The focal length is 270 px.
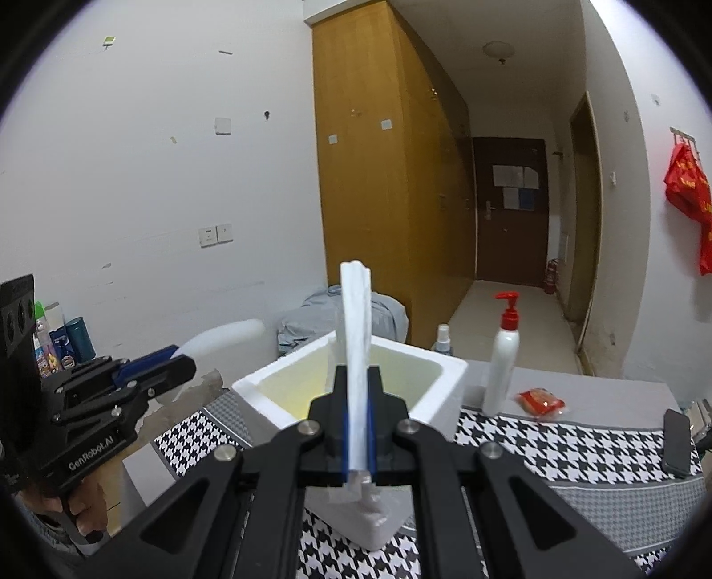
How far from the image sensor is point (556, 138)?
2273 millimetres

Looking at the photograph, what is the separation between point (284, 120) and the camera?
1264 mm

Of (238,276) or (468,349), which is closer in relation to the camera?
(238,276)

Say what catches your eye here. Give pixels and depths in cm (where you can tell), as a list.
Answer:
- small spray bottle [443,341]: 42.6 cm
- red packet [541,401]: 35.3 cm
- phone [677,441]
- pump bottle [503,356]: 34.2 cm

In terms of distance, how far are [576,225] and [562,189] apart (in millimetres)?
948

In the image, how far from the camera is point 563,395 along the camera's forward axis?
0.376 meters

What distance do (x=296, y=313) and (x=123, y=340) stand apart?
0.956 metres

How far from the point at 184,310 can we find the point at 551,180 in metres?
4.036

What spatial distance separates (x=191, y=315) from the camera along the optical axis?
1.036 m

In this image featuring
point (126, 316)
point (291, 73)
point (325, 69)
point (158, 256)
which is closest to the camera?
point (126, 316)

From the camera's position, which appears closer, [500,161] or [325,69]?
[325,69]

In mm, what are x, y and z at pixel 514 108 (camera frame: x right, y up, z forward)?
(2137, 2631, 2523)

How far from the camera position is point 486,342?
2.057 metres

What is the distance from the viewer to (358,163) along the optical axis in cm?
143.4

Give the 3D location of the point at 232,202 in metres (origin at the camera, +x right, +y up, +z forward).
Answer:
(-0.585, 0.472, 1.125)

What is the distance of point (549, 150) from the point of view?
2488 millimetres

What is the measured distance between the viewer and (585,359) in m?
1.448

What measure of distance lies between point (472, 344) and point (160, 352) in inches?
87.56
